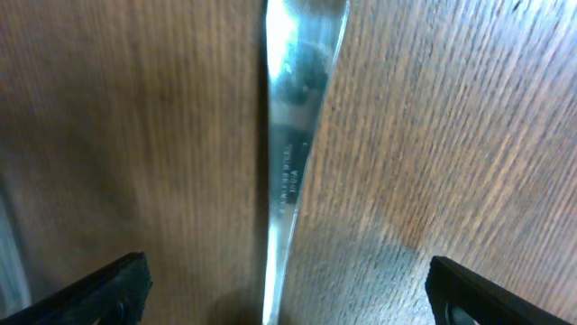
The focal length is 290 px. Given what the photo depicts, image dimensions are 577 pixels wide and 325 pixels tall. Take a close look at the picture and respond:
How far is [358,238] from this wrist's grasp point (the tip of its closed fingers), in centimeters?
2.8

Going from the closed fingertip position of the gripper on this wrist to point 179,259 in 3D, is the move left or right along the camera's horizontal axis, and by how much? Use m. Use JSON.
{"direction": "left", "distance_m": 0.040}

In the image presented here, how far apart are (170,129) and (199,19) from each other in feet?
0.108

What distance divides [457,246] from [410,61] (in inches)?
2.60

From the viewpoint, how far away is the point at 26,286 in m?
0.121

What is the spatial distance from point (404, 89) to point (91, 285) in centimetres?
9.5

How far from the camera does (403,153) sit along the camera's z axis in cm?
8.8

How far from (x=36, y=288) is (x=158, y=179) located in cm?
8.2

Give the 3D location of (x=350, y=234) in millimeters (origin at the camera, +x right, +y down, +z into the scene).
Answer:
(22, 25, 101)

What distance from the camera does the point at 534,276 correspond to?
0.105 metres

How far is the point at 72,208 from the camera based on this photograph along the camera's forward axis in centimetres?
10.3

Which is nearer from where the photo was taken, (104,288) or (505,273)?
(104,288)

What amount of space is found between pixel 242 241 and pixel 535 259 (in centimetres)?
10.3

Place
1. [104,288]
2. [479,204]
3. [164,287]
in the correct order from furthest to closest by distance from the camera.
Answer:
[164,287]
[479,204]
[104,288]

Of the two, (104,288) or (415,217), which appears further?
(415,217)

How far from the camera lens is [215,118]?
87 mm

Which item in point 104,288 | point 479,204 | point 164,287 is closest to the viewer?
point 104,288

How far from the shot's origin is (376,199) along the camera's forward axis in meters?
0.095

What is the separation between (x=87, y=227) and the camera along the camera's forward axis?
0.107 metres

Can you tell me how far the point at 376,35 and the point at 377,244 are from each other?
6.8 centimetres

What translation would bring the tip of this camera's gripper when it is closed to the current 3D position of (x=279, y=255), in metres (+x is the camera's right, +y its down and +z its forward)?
(-0.002, 0.000, 0.012)

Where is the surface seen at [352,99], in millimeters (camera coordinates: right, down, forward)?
(19, -17, 83)

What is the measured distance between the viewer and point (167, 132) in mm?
90

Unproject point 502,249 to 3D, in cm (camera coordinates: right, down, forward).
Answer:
(7.5, 3.1, 10.1)

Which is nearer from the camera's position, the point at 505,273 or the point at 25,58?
the point at 25,58

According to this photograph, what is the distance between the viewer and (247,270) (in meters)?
0.111

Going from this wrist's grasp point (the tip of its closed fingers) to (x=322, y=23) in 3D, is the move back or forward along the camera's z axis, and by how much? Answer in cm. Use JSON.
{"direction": "back", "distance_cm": 2.0}
